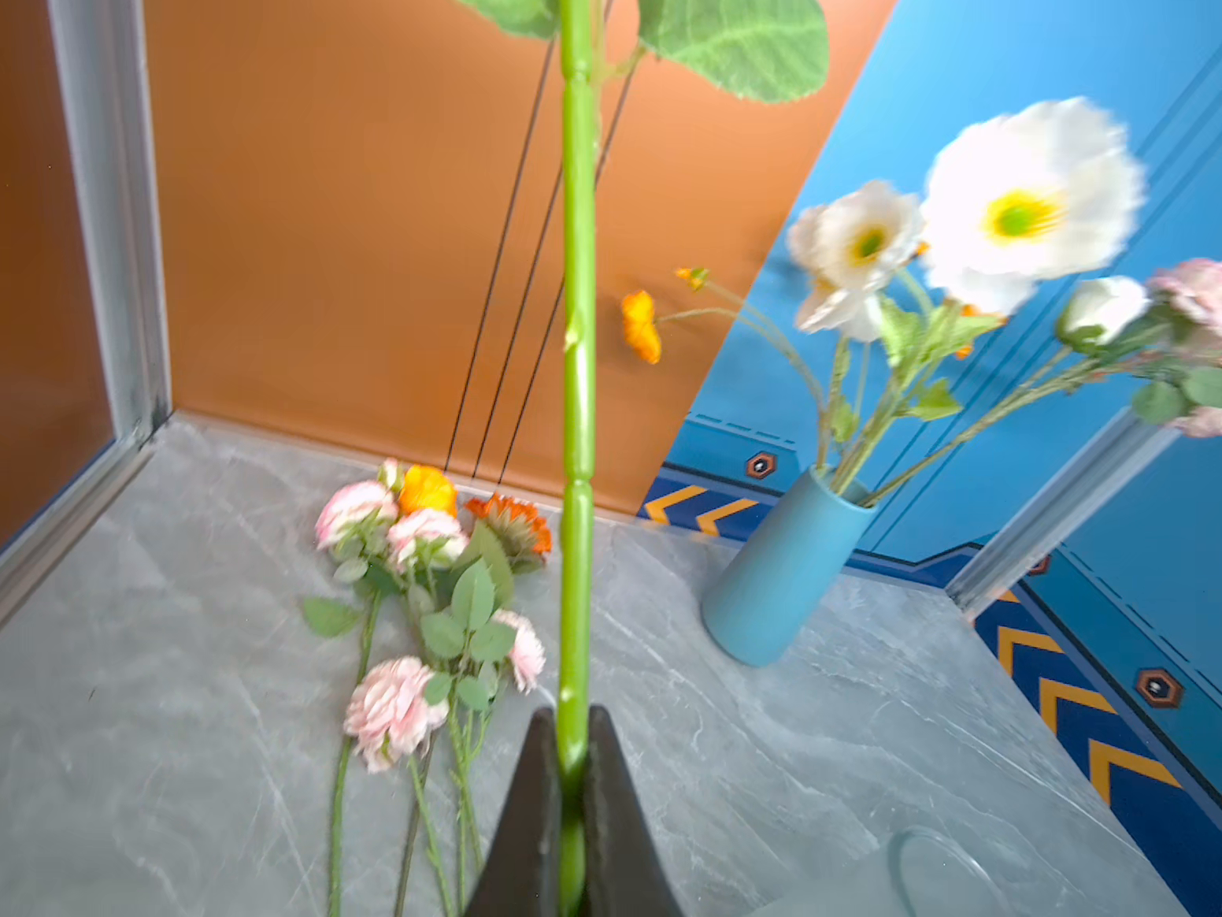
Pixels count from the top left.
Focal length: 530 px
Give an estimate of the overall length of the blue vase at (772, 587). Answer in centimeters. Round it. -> 21 centimeters.
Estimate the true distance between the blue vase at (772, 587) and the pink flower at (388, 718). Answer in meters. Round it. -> 0.38 meters.
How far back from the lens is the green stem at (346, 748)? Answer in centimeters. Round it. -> 39 centimeters.
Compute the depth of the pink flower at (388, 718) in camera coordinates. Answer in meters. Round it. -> 0.38 meters.
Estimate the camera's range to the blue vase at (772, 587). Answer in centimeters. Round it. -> 54 centimeters.
